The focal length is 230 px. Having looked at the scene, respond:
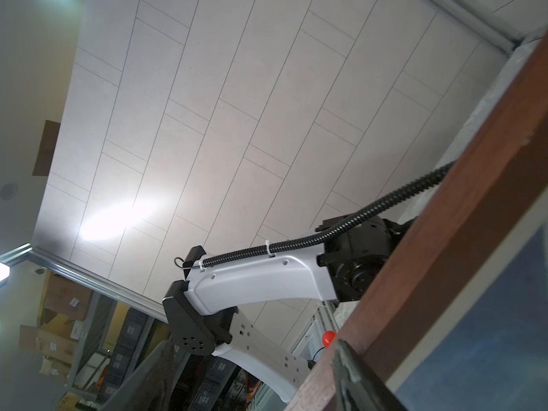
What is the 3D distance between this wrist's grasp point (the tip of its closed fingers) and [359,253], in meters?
0.174

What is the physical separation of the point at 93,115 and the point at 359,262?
2.430 ft

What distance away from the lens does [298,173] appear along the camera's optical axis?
668 millimetres

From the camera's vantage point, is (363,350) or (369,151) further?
(369,151)

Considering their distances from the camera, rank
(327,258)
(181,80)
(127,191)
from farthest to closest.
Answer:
(127,191), (181,80), (327,258)

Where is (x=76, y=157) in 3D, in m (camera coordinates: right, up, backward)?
(-0.569, 0.131, -0.620)

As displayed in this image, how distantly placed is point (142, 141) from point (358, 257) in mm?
634

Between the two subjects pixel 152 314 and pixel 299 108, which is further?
pixel 152 314

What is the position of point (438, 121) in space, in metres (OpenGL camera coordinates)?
(0.436, 0.208, -0.677)

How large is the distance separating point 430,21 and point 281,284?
2.336ft

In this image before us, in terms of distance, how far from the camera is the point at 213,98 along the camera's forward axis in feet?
2.009

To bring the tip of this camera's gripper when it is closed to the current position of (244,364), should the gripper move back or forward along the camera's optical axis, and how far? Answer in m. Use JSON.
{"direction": "forward", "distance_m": 0.251}

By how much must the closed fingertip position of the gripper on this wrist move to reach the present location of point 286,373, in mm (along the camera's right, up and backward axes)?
(29, -207, -283)

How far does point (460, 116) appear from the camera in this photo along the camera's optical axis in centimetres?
66.2

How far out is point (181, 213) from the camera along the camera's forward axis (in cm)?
67.3

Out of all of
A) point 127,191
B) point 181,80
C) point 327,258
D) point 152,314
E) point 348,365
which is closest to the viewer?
point 348,365

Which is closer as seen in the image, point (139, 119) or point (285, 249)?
point (285, 249)

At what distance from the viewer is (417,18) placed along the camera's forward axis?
61.7 centimetres

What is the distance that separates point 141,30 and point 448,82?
780 mm

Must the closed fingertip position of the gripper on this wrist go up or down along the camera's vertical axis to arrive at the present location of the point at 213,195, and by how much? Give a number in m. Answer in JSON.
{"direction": "up", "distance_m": 0.080}

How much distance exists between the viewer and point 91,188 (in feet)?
2.103

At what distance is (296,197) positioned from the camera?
68.1cm

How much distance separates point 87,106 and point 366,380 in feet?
2.650

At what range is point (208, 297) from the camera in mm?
282

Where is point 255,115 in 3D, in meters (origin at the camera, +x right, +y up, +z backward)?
(-0.054, 0.223, -0.629)

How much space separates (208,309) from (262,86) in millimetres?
531

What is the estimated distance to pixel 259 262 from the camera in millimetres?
266
